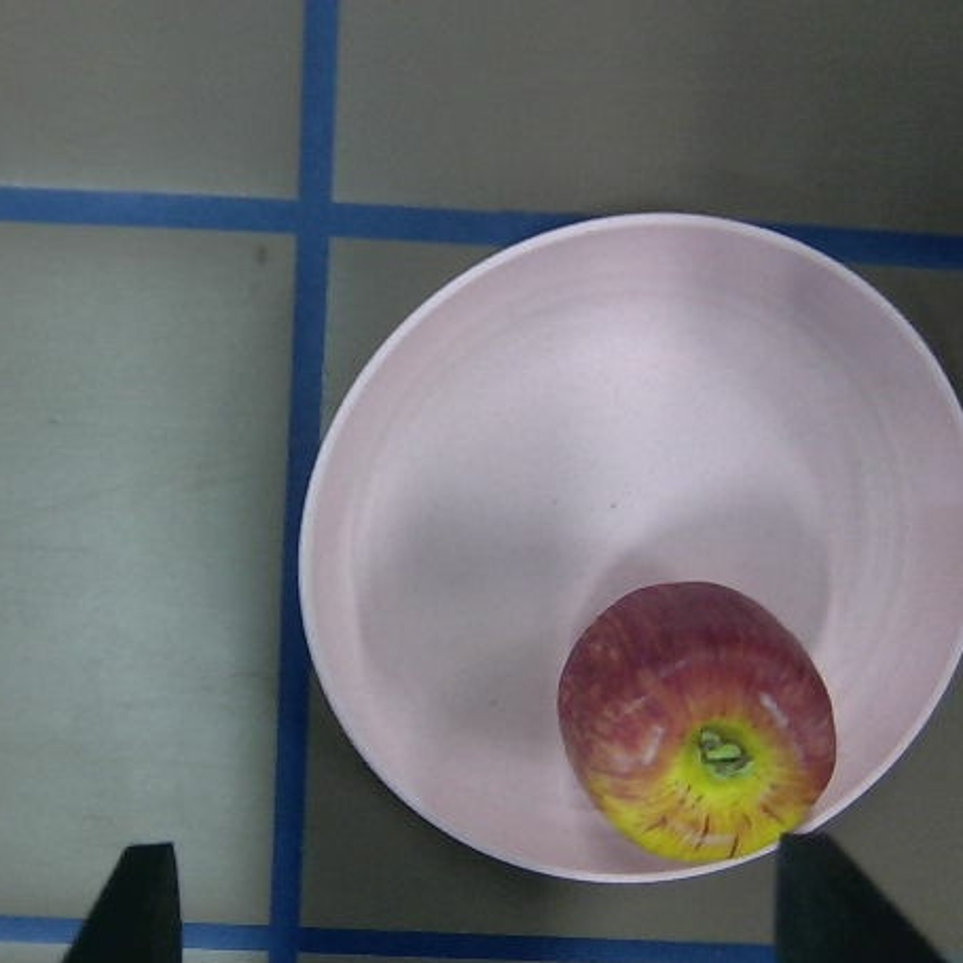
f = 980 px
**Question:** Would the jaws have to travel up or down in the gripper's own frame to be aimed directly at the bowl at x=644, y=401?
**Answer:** up

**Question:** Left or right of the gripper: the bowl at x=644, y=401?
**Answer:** right

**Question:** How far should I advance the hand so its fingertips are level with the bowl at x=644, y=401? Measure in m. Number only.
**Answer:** 0.145

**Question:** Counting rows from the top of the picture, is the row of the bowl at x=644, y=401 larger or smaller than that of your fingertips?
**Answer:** smaller

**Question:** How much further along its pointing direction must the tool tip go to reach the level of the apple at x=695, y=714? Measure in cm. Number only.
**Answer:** 8.6

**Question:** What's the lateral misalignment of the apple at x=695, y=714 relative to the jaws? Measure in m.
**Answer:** right 0.064

